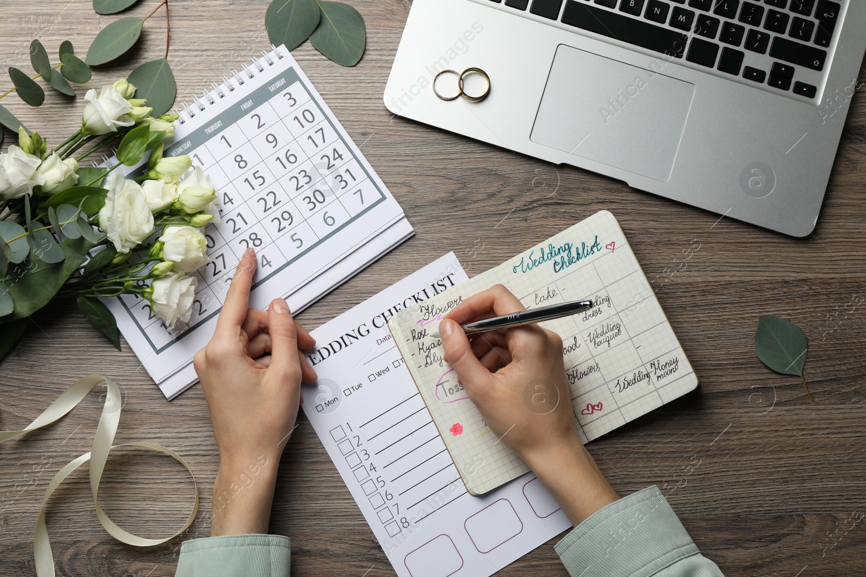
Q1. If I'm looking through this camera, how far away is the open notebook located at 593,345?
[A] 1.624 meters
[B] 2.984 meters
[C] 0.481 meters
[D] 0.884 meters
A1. [C]

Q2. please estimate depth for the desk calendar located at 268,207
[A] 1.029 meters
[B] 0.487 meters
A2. [B]

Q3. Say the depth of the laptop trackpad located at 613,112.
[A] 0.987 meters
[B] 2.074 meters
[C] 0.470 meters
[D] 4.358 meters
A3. [C]

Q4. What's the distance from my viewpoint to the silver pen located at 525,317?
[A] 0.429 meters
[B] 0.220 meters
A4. [A]

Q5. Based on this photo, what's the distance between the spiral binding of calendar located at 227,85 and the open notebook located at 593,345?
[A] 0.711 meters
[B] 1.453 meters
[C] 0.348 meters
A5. [C]

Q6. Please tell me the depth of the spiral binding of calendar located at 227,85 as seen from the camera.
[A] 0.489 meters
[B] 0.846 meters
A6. [A]

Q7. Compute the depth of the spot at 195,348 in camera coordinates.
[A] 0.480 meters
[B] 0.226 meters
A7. [A]

